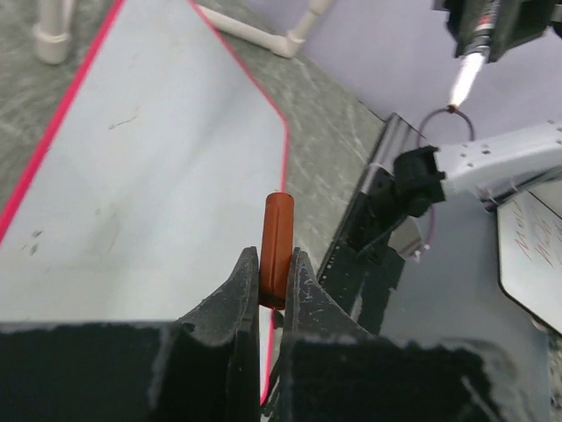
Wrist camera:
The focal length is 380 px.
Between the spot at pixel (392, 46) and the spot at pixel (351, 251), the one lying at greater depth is the spot at pixel (392, 46).
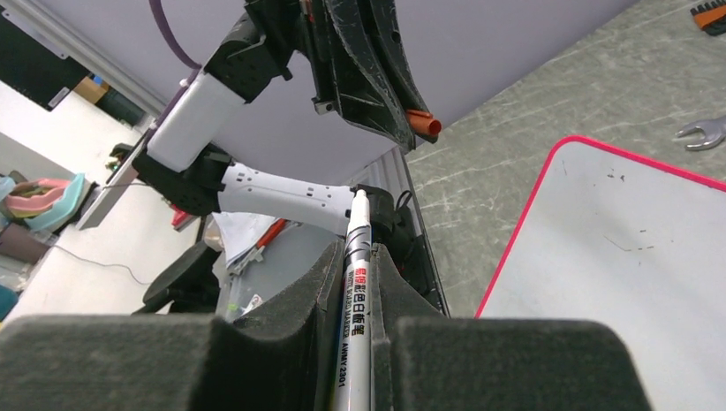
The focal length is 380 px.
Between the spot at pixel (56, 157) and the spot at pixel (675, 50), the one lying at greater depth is the spot at pixel (56, 157).
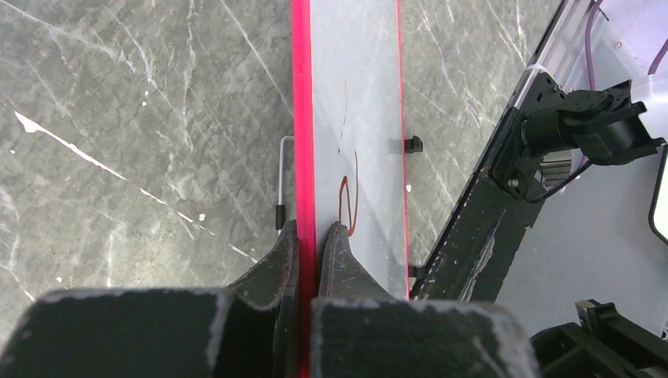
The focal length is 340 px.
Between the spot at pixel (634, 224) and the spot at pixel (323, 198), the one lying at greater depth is the spot at pixel (634, 224).
